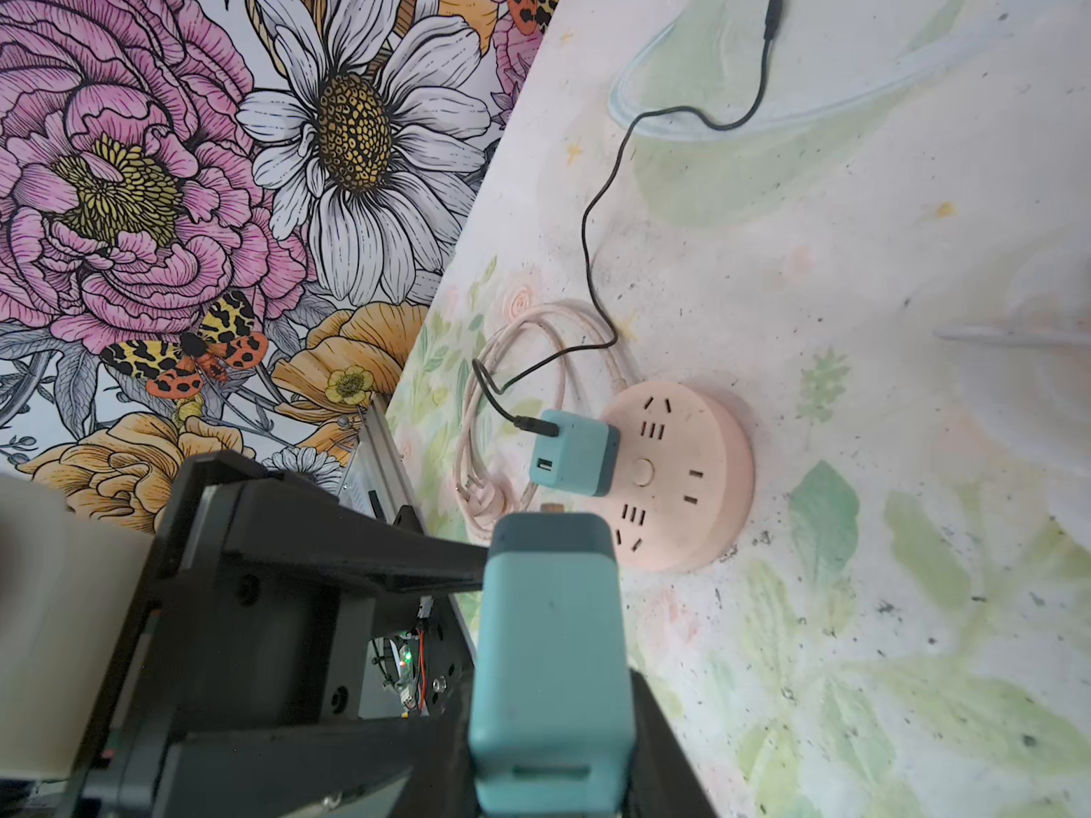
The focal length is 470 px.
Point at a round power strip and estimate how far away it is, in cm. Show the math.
Pixel: (674, 508)
Edge pixels: (615, 469), (752, 490)
Size in the image = √((752 − 615)² + (490 − 469)²) = 139 px
Physical size ≈ 7.5 cm
Depth = focal length × physical size / size in the image = 470 × 7.5 / 139 = 25.4 cm
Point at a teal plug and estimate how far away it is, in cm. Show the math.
Pixel: (576, 455)
Edge pixels: (534, 445), (615, 461)
Size in the image = √((615 − 534)² + (461 − 445)²) = 83 px
Physical size ≈ 4.9 cm
Depth = focal length × physical size / size in the image = 470 × 4.9 / 83 = 27.7 cm
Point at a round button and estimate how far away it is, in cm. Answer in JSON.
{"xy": [642, 470], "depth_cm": 26.6}
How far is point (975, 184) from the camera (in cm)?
20.0
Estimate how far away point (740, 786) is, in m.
0.226
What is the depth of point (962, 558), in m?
0.182
